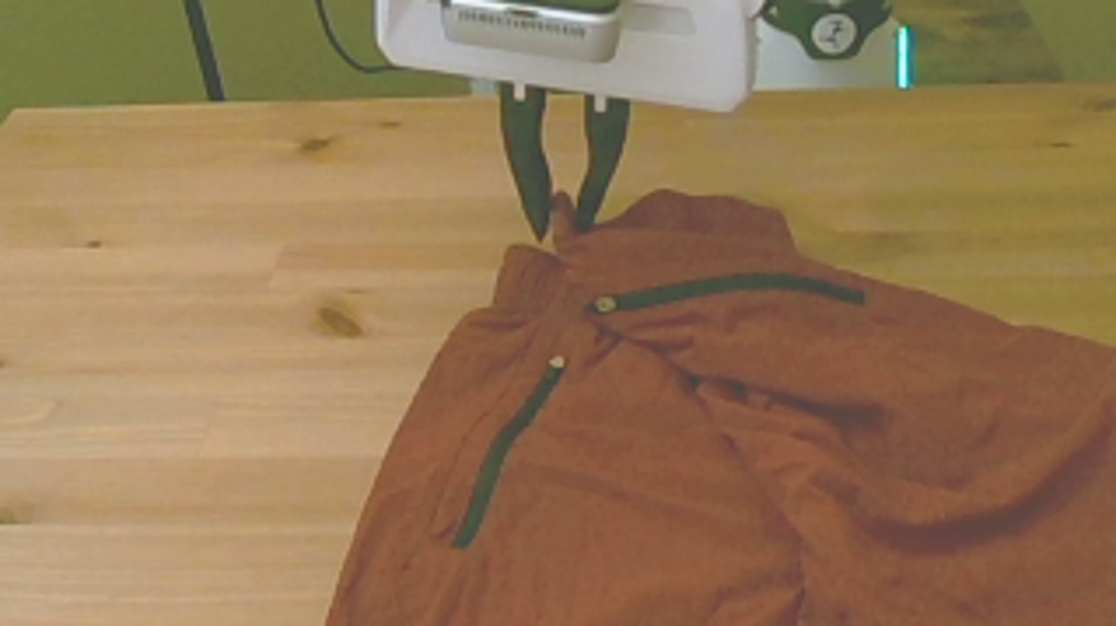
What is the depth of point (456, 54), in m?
0.72
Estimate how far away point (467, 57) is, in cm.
71.7
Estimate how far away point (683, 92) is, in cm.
69.4
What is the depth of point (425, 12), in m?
0.71
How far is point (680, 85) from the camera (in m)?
0.69
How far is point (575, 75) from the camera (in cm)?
70.5
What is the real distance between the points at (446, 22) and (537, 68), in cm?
5.3
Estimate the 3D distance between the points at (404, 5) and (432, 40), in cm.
2.3
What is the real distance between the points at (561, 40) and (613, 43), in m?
0.03
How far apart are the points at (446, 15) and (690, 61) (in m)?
0.13
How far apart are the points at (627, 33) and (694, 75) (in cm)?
4.0
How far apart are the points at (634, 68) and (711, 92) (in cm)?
4.1
